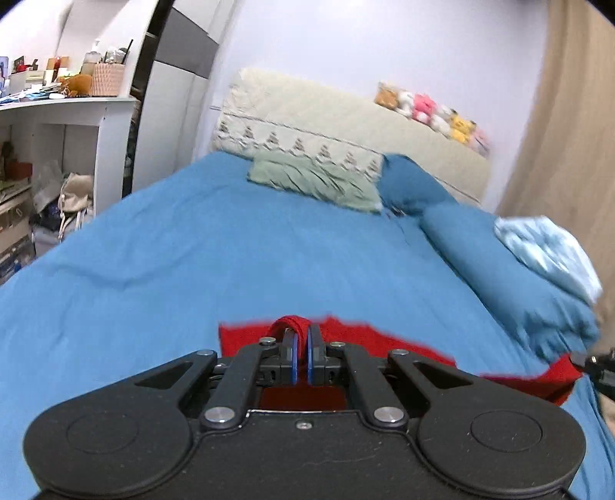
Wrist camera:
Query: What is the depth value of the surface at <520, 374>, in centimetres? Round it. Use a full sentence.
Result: From the lens, the surface at <520, 374> is about 51 centimetres away.
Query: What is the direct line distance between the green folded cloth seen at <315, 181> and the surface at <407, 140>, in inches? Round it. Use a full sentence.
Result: The estimated distance from the surface at <407, 140> to the green folded cloth seen at <315, 181> is 28 inches.
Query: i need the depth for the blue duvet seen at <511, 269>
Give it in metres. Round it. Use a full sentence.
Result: The blue duvet seen at <511, 269> sits 0.72 metres from the camera.
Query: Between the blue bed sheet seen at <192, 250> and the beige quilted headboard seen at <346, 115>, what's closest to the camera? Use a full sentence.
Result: Between the blue bed sheet seen at <192, 250> and the beige quilted headboard seen at <346, 115>, the one more in the foreground is the blue bed sheet.
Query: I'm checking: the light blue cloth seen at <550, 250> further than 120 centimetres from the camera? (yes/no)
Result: no
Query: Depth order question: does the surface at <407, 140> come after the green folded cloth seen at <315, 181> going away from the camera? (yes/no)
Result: yes
